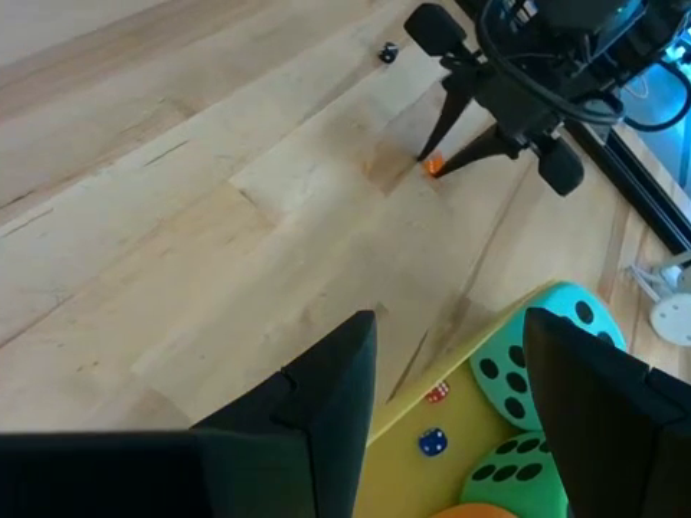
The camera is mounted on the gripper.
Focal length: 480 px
Input: Is the teal die at pixel (497, 360) to the gripper's left or to its right?
Output: right
Input: Would the teal die at pixel (497, 360) remain out ahead of the end effector after it moves 400mm forward? Reply YES or NO.
Output: NO
